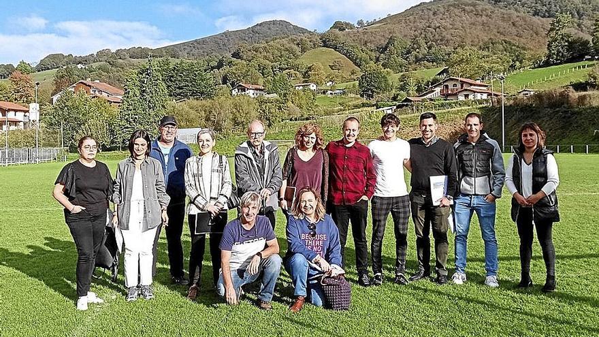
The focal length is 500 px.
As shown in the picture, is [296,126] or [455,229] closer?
[455,229]

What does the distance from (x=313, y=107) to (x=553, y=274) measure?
60.6m

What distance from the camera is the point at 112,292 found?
5.55m

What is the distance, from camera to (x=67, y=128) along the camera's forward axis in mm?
59094

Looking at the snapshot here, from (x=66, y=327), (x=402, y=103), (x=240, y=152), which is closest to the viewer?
(x=66, y=327)

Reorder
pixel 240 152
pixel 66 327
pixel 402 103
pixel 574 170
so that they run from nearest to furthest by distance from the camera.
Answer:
pixel 66 327 < pixel 240 152 < pixel 574 170 < pixel 402 103

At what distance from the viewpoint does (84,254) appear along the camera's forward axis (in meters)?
4.95

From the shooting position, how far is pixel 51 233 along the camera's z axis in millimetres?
9391

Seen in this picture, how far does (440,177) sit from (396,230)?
801 mm

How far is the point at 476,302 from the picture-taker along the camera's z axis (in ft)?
16.2

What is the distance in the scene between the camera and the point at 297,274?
4836 mm

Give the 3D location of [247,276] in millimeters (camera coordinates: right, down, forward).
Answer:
(-512, 1057, 4922)

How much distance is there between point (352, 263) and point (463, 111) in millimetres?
49638

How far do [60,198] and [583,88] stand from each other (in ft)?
187

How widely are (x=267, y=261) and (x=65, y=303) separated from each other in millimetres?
2180

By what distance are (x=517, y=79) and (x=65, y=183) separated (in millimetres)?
76632

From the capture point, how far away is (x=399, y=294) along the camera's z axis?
17.2 feet

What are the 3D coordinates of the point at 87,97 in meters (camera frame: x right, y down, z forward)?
(-27.74, -9.35, 65.50)

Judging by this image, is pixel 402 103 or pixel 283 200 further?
pixel 402 103

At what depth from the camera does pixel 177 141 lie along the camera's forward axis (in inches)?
234

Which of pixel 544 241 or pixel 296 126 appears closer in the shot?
pixel 544 241

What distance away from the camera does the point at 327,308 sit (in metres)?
4.83

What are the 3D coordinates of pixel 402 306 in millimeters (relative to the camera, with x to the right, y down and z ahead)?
(1004, 1339, 4875)
